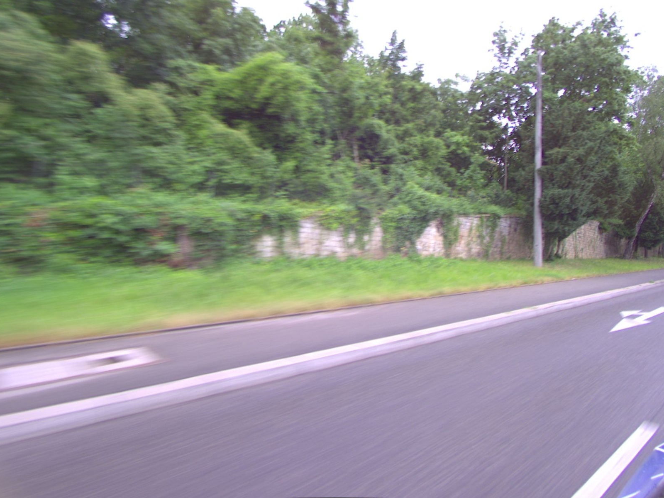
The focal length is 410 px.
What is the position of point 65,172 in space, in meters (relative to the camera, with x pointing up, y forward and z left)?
(2.02, 11.32, 7.28)

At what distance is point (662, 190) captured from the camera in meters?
32.2

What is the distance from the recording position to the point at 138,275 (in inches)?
369

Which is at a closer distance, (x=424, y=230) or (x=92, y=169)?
(x=92, y=169)

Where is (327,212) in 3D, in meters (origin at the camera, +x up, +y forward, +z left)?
(1.29, 14.97, 0.16)

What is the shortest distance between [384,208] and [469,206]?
6.94m

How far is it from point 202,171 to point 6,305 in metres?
7.58

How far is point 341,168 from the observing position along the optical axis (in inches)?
744

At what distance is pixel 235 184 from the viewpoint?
14.2 metres

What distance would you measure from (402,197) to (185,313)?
543 inches

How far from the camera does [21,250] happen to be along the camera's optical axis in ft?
29.9

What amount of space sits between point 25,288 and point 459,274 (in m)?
12.4

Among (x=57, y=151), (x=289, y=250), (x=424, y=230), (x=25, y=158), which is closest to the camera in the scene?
(x=25, y=158)

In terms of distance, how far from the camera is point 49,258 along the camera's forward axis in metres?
9.33

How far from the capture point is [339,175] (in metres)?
16.9

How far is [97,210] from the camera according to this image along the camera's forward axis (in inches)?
394

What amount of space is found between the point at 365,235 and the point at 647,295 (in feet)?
31.5

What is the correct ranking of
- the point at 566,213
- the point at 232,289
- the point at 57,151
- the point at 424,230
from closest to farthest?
the point at 232,289 < the point at 57,151 < the point at 424,230 < the point at 566,213

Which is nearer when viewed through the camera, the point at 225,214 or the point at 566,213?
the point at 225,214

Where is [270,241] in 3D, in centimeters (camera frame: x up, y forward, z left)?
(25, 1354, 200)

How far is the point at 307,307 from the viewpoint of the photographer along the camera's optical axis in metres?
8.32

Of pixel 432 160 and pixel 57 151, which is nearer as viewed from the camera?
pixel 57 151

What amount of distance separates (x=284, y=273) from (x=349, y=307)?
2939 millimetres
